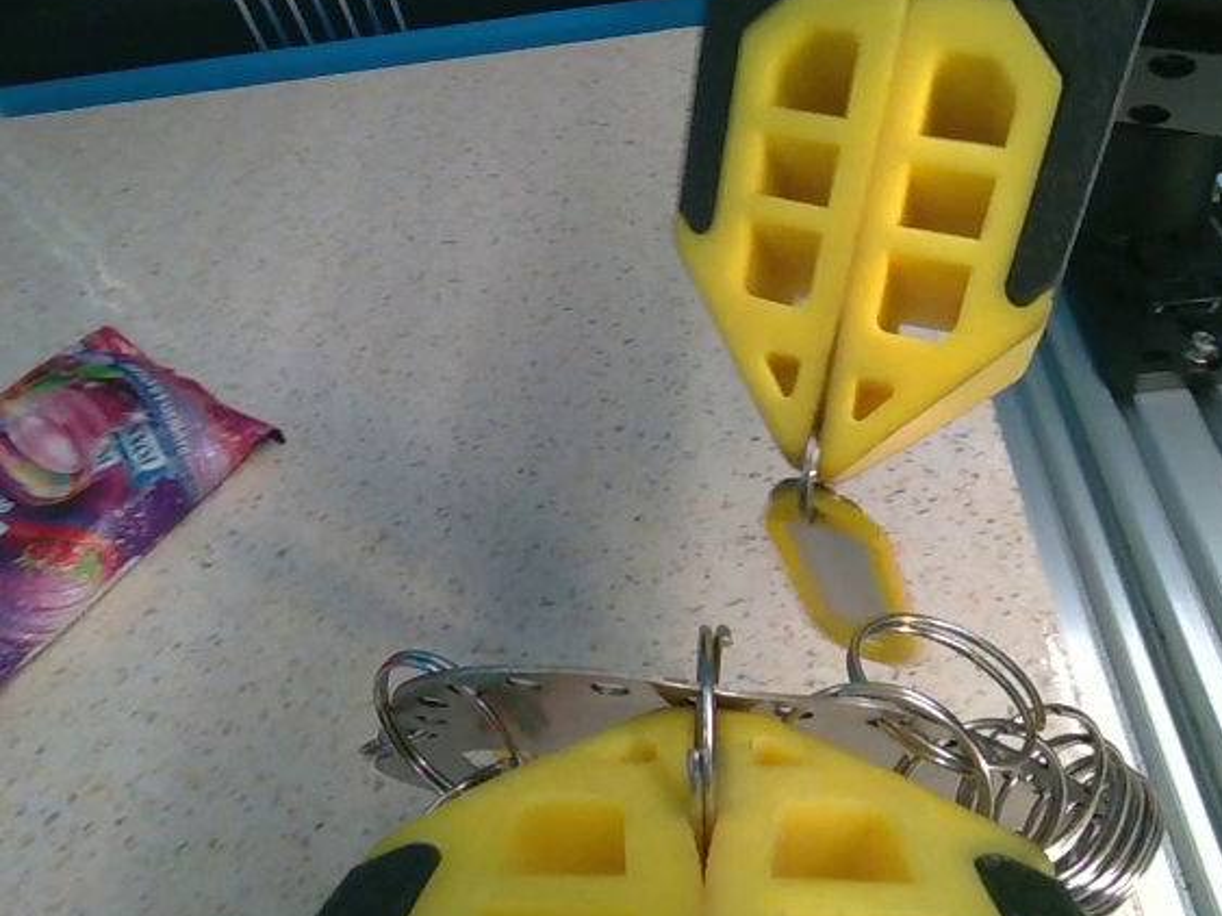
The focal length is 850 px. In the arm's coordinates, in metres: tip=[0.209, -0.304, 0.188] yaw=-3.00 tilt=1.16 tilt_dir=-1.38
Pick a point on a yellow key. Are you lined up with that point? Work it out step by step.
Yellow key: pixel (830, 565)
Going straight down, the gripper lands: below the image
Offset right in the image ≈ 0.016 m
Offset up in the image ≈ 0.037 m
Image right, in the arm's axes = (cos(yaw), sin(yaw)) = (cos(-3.00), sin(-3.00)) = (-0.990, -0.141)
Image up, in the arm's axes = (-sin(yaw), cos(yaw)) = (0.141, -0.990)
Move = offset right · image right + offset up · image up = 0.016 · (-0.990, -0.141) + 0.037 · (0.141, -0.990) = (-0.011, -0.039) m
Goal = tip + move = (0.209, -0.304) + (-0.011, -0.039) = (0.198, -0.343) m
Length of the move = √((-0.011)² + (-0.039)²) = 0.041 m
Lined up (within 0.02 m)? 0.041 ≥ 0.02, so no
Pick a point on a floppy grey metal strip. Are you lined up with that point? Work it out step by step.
Floppy grey metal strip: pixel (565, 695)
Going straight down, the gripper lands: below the image
Offset right in the image ≈ -0.018 m
Offset up in the image ≈ 0.010 m
Image right, in the arm's axes = (cos(yaw), sin(yaw)) = (cos(-3.00), sin(-3.00)) = (-0.990, -0.141)
Image up, in the arm's axes = (-sin(yaw), cos(yaw)) = (0.141, -0.990)
Move = offset right · image right + offset up · image up = -0.018 · (-0.990, -0.141) + 0.010 · (0.141, -0.990) = (0.019, -0.007) m
Goal = tip + move = (0.209, -0.304) + (0.019, -0.007) = (0.228, -0.311) m
Length of the move = √(0.019² + (-0.007)²) = 0.02025 m
Lined up (within 0.02 m)? 0.02025 ≥ 0.02, so no
